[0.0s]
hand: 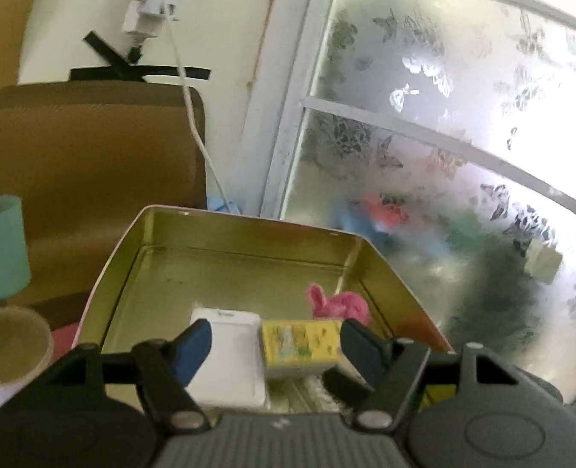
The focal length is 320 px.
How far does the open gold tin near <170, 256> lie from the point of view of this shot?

0.390 m

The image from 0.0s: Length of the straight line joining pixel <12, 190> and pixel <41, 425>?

0.381 m

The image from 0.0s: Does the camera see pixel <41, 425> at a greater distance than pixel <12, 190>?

No

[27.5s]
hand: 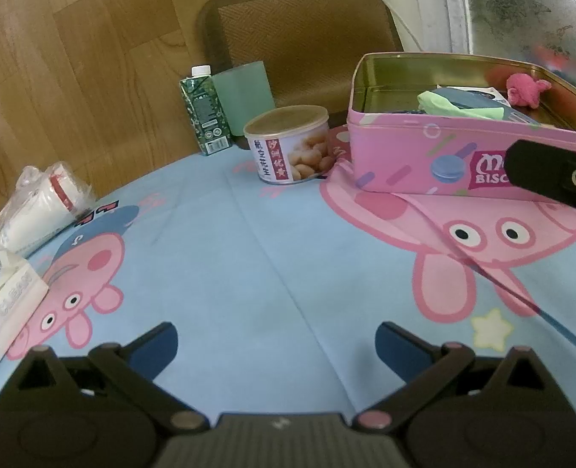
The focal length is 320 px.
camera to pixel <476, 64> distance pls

0.387 m

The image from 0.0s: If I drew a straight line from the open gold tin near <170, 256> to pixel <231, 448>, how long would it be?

0.372 m

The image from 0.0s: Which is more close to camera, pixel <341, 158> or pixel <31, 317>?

Pixel <31, 317>

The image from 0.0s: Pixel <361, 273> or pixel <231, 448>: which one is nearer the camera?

Pixel <231, 448>

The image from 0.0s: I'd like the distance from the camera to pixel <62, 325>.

0.254 m

